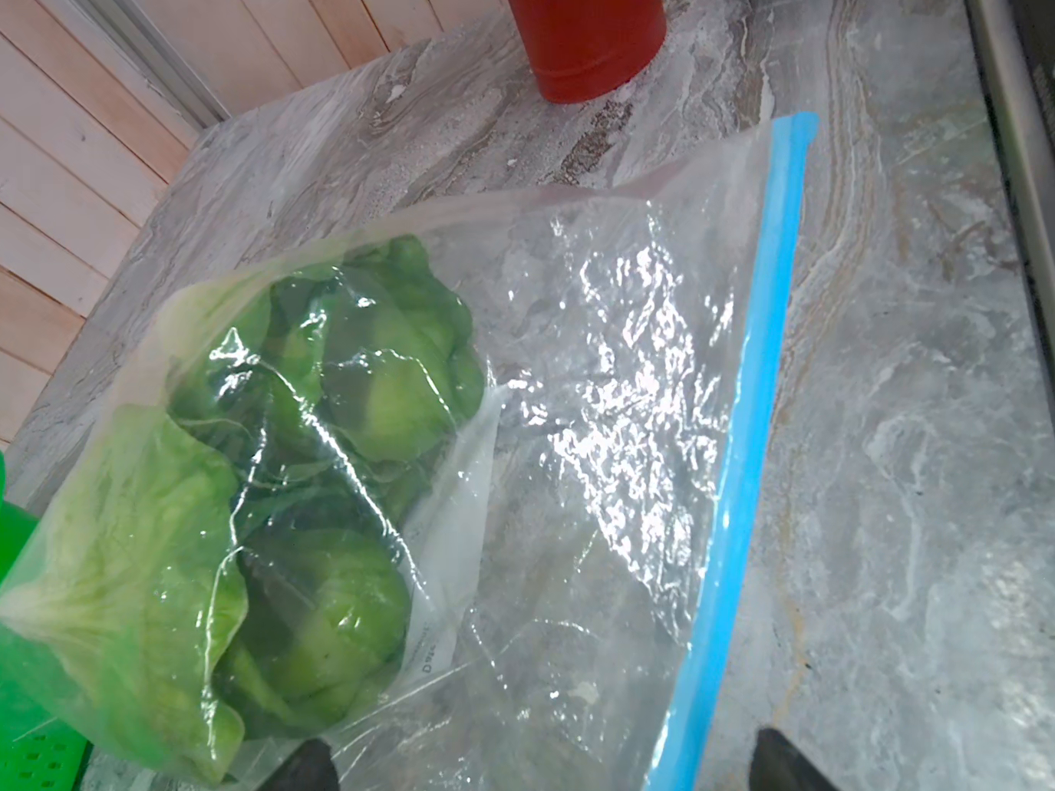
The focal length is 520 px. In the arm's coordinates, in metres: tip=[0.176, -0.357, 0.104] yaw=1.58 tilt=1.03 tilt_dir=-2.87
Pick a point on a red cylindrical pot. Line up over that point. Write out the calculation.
Red cylindrical pot: at (586, 41)
Where the gripper would land: (652, 761)
Error right in the picture ≈ 0.005 m (measured in the arm's xy plane; from this camera angle, the point appears left of the landing spot)
Error up in the picture ≈ 0.354 m
Picture right, in the arm's axes = (cos(yaw), sin(yaw)) = (cos(1.58), sin(1.58)) = (-0.009, 1.000)
Picture up, in the arm's axes = (-sin(yaw), cos(yaw)) = (-1.000, -0.009)
Move = error right * picture right + error up * picture up = 0.005 * (-0.009, 1.000) + 0.354 * (-1.000, -0.009) = (-0.354, 0.002) m
New position = tip + move = (0.176, -0.357) + (-0.354, 0.002) = (-0.178, -0.355) m
Length of the move = sqrt((-0.354)^2 + 0.002^2) = 0.354 m
Lined up to begin with (within 0.02 m)? 0.354 >= 0.02, so no
